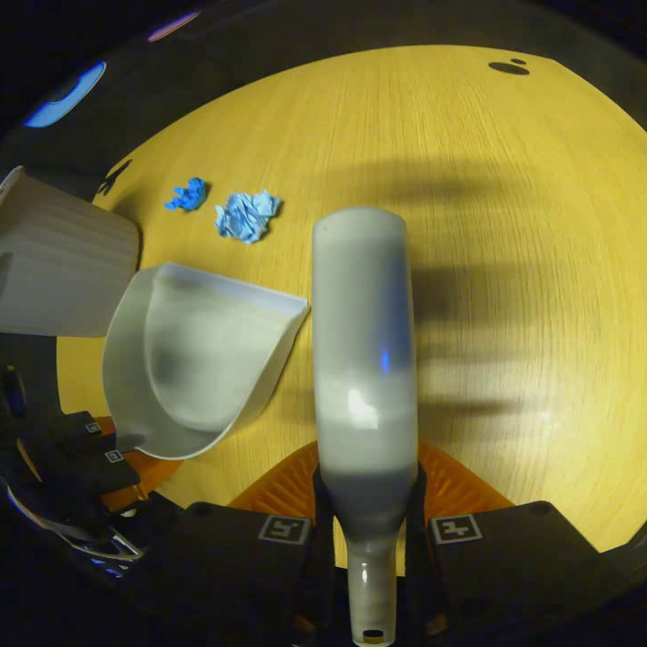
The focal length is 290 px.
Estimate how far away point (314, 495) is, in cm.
8.7
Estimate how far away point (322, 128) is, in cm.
22.3
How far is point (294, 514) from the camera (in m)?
0.074
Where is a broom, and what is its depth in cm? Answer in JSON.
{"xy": [365, 351], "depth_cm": 9.0}
